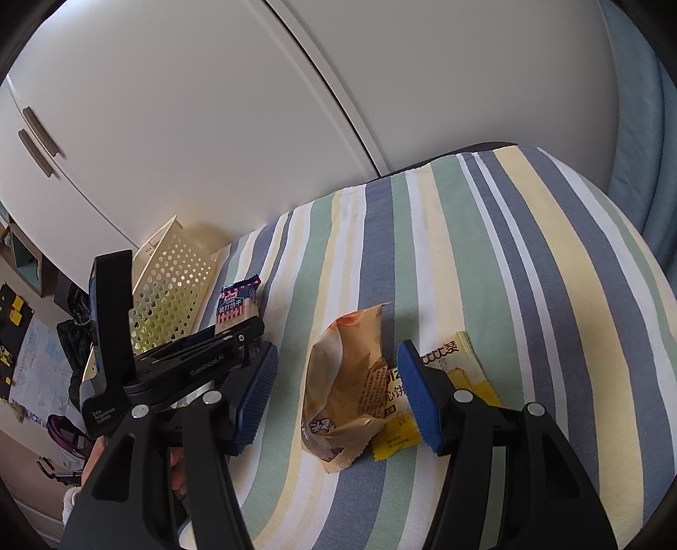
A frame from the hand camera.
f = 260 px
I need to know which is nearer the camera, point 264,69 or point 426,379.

Point 426,379

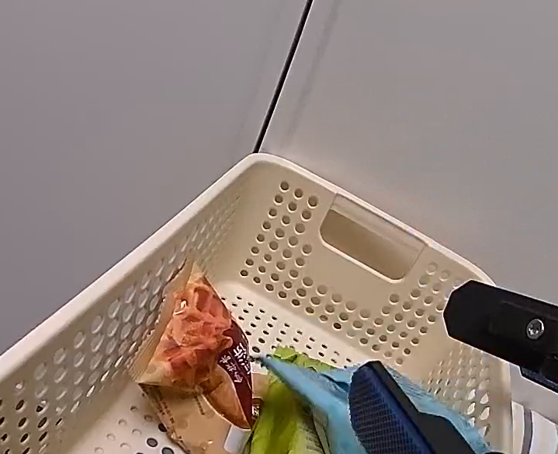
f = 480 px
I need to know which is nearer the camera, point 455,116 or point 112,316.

Point 112,316

